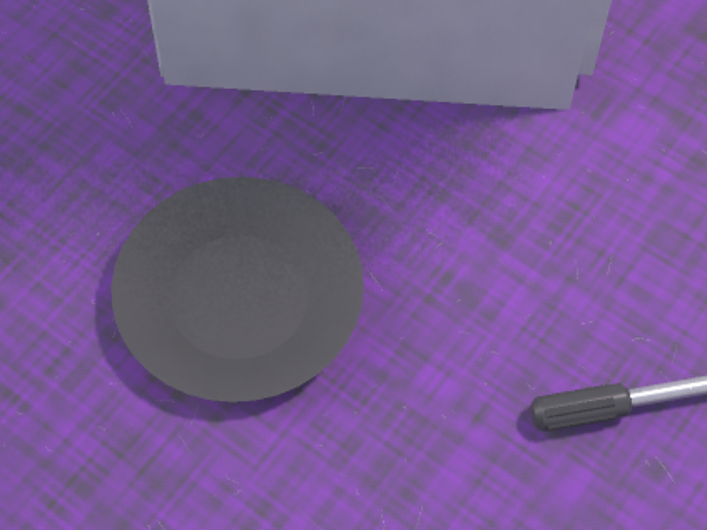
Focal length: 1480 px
Question: What's the z-distance of the plate located at (238, 290) from the camera? Tell me briefly.
Answer: Maybe 83.1 cm.

Question: How far is it from the plate located at (238, 290) over to the screwdriver located at (625, 398)? Tell me briefly.
Answer: Somewhere around 21.8 cm.

Question: Judging from the image, how far is pixel (171, 208) from pixel (224, 44)? Tell me briefly.
Answer: 10.3 cm

